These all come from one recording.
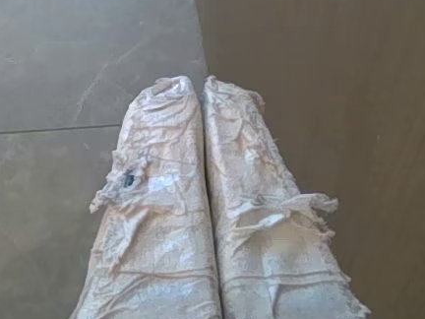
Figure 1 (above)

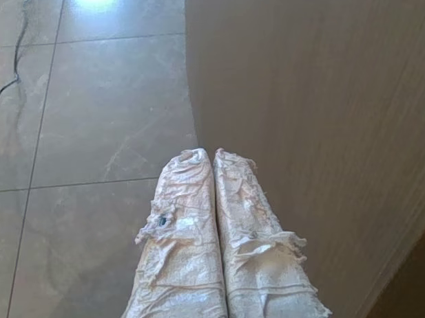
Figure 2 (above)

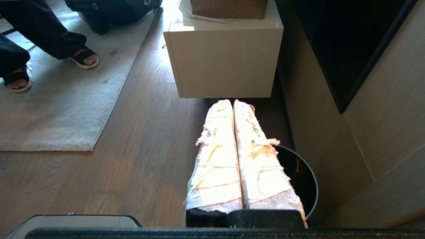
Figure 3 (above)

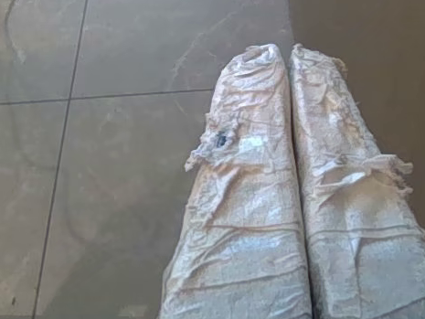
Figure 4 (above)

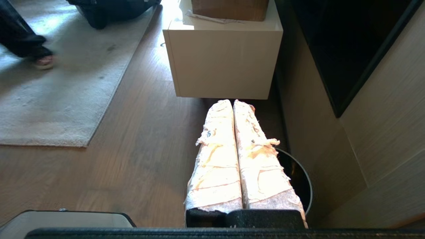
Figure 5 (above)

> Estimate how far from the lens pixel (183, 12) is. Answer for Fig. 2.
1.552 m
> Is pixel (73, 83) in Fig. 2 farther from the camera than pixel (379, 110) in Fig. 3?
yes
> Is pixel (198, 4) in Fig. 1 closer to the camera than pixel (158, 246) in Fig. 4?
no
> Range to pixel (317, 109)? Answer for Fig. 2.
0.302 m
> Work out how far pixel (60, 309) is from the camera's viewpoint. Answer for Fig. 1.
0.805 m
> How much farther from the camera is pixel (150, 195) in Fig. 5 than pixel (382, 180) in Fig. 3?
0.434 m
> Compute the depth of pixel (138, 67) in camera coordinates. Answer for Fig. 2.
1.319 m
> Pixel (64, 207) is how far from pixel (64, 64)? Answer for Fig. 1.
0.299 m
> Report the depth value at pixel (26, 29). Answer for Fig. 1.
1.139 m
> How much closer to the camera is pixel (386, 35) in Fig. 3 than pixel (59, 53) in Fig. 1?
0.763 m
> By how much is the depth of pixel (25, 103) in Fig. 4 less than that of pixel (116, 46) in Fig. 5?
0.351 m
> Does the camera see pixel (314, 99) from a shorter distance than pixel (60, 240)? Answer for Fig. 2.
yes
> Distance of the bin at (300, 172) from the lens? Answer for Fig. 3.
0.526 m
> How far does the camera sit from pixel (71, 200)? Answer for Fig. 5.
0.751 m
